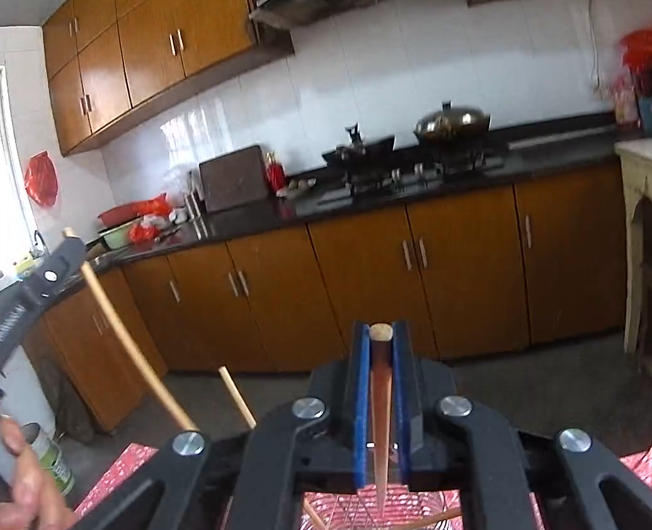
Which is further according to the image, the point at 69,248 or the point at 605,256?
the point at 605,256

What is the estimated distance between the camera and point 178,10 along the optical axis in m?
1.400

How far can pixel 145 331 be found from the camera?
6.284ft

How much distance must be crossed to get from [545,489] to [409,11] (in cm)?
184.3

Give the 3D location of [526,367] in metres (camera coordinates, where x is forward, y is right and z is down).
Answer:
(1.279, 0.739, 0.401)

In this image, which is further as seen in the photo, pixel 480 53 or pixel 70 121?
pixel 70 121

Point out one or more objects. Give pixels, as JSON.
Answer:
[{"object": "leaning chopstick", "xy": [237, 397]}, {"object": "darker chopstick", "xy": [379, 426]}]

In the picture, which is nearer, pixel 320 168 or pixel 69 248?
pixel 69 248

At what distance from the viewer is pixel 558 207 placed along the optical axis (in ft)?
3.567

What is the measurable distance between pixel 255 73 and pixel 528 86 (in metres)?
1.330

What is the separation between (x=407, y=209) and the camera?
49.33 inches

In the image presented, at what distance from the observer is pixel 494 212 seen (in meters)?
1.166

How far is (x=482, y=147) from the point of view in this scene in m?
1.410

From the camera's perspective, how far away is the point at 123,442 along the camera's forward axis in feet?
4.889

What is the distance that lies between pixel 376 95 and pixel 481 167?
668 millimetres

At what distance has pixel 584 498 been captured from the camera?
0.047 m

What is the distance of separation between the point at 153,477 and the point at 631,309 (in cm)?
147.1

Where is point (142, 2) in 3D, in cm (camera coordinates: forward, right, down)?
(143.1, -96.7, -125.0)
